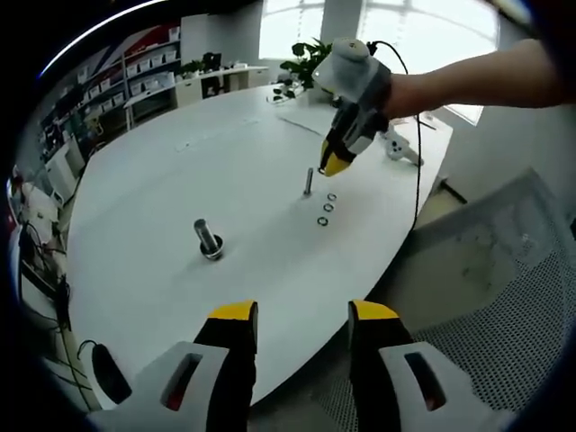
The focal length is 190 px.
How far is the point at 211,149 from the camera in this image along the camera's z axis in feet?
1.495

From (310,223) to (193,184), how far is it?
0.265 meters

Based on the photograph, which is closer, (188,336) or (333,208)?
(188,336)

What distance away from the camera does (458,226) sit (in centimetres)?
23.2

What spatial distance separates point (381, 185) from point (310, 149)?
0.205 metres

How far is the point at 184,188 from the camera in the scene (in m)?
0.352

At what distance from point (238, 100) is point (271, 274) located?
930mm

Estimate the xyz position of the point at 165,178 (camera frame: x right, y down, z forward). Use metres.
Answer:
(-0.327, -0.097, 0.370)

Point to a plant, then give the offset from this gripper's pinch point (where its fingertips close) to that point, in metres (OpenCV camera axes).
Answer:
(306, 58), offset (0.036, -0.875, 0.603)

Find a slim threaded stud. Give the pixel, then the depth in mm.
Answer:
(308, 181), 333 mm

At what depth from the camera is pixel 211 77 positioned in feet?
9.379

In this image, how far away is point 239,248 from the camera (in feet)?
0.903

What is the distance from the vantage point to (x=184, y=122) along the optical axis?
0.612 m

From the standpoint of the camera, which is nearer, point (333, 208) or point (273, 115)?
point (333, 208)

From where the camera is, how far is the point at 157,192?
1.114 feet

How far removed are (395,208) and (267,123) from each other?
1.590 ft

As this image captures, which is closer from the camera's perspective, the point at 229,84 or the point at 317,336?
the point at 317,336

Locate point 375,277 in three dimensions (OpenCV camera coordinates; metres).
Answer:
(0.113, 0.088, 0.260)

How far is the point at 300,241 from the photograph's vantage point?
293 mm
